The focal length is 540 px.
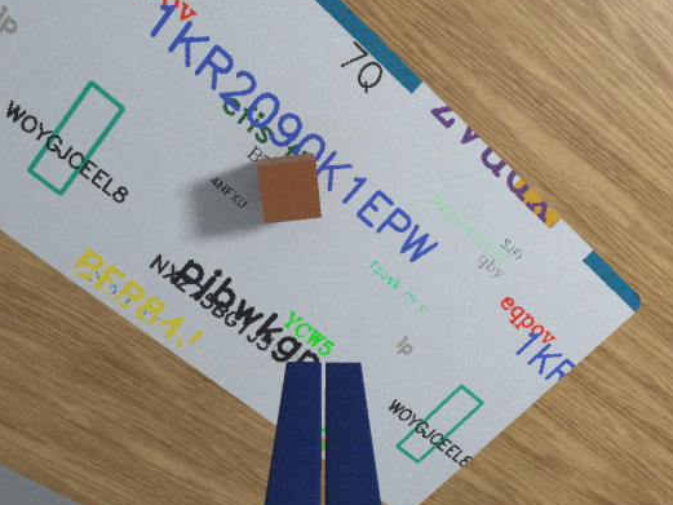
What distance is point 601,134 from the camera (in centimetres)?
34.8

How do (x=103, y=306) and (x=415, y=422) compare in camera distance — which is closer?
(x=103, y=306)

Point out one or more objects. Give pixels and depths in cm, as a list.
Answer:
- block [288,187]: 30.7 cm

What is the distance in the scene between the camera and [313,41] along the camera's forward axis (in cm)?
31.8

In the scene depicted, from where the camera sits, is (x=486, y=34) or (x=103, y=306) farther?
(x=103, y=306)

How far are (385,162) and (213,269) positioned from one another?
0.427 feet

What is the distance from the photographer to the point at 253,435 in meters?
0.391

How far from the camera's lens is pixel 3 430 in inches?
14.70

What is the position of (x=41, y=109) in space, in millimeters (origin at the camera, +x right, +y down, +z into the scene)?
(-174, -85, 315)

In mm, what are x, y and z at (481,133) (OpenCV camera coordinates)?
(89, -73, 341)

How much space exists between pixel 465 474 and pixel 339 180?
249 mm

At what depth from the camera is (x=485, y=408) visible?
0.400m

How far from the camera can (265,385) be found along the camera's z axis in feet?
1.245

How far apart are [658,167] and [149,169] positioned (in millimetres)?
320

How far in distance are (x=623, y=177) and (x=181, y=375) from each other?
32.1 centimetres

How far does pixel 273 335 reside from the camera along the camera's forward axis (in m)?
0.369

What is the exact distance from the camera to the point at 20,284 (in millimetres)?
344
